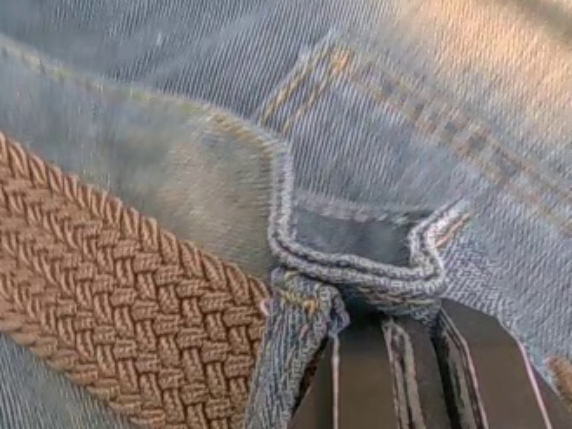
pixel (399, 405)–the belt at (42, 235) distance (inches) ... 3.1
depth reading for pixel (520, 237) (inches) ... 4.8
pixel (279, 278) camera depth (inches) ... 3.7
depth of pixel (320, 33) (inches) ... 5.8
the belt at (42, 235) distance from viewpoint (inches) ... 4.8
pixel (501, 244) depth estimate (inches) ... 4.8
